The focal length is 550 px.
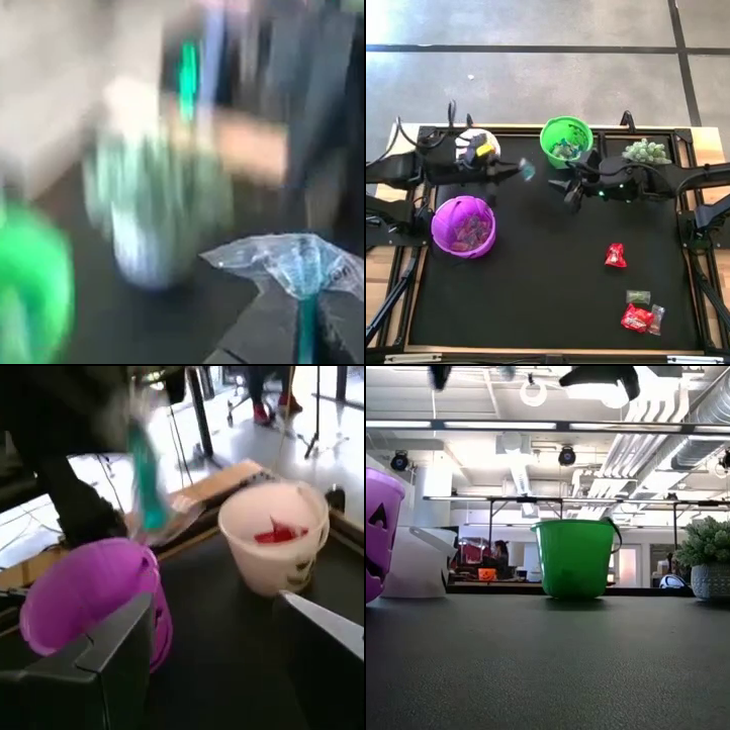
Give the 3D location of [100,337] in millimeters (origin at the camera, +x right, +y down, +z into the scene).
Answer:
(-74, 146, 521)

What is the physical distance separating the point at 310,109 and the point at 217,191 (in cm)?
32.8

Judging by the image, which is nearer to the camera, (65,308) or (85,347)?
(65,308)

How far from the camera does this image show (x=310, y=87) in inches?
9.04

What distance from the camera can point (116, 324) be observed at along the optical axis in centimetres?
53.6

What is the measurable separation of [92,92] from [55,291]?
9.004ft

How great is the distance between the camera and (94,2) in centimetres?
431.2

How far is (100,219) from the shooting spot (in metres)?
0.56

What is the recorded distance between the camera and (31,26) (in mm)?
3762

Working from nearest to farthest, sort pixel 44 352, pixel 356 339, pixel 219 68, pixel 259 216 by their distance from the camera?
1. pixel 356 339
2. pixel 44 352
3. pixel 259 216
4. pixel 219 68

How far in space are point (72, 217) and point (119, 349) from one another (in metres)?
0.21

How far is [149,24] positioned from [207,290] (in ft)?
12.09

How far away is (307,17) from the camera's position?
0.825 ft

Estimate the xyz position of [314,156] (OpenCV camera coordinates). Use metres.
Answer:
(0.054, -0.010, 0.220)

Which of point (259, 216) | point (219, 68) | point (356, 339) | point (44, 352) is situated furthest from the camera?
point (219, 68)

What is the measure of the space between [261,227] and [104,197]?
211 mm

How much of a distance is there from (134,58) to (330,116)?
3.39 metres

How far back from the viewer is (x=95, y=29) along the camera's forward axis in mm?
3851

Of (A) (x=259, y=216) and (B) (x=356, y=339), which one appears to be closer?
(B) (x=356, y=339)

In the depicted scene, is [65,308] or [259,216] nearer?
[65,308]

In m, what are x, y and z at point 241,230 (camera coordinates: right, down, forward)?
(0.074, 0.060, 0.661)

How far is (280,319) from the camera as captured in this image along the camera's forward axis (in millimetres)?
82

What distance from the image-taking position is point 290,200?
729mm
